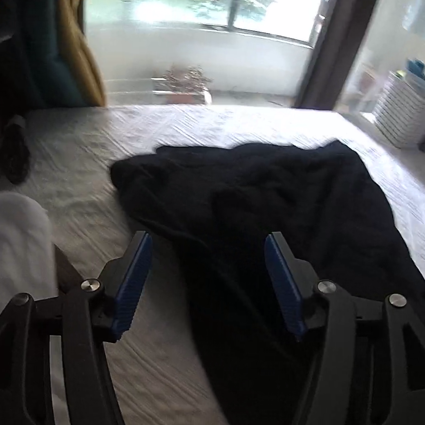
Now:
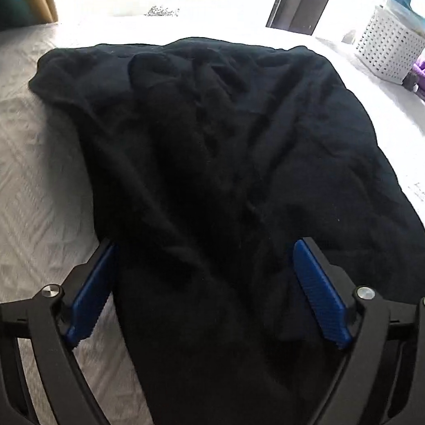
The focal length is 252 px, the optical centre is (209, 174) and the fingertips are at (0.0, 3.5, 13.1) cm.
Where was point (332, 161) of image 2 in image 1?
[364, 261]
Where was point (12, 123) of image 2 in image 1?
[93, 228]
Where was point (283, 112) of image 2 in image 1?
[326, 218]
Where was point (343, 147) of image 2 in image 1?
[372, 246]
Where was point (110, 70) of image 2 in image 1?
[186, 188]
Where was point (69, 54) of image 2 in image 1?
[147, 169]
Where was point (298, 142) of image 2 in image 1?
[339, 249]
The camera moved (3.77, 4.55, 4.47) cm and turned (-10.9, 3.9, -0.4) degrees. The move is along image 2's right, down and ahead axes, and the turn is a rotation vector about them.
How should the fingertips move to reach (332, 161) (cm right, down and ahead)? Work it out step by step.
In image 1: (364, 261)
Lens distortion: too large to triangulate
Depth by eye ≈ 14.6 cm
Right of the camera ≈ 7.8 cm
Down from the camera ≈ -0.8 cm
Offset = (right, down, depth) − fingertips = (7.8, -0.8, 14.6) − (0.0, 3.5, 13.1) = (7.8, -4.3, 1.5) cm
If I closed now, would that point be between the fingertips? no
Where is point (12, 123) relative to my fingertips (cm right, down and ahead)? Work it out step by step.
In image 1: (93, 228)
Lens distortion: too large to triangulate
Depth by eye ≈ 13.9 cm
Right of the camera ≈ -14.4 cm
Down from the camera ≈ -3.7 cm
Offset = (right, down, depth) − fingertips = (-14.4, -3.7, 13.9) − (0.0, 3.5, 13.1) = (-14.4, -7.2, 0.8) cm
If I closed now, would that point be between the fingertips? no
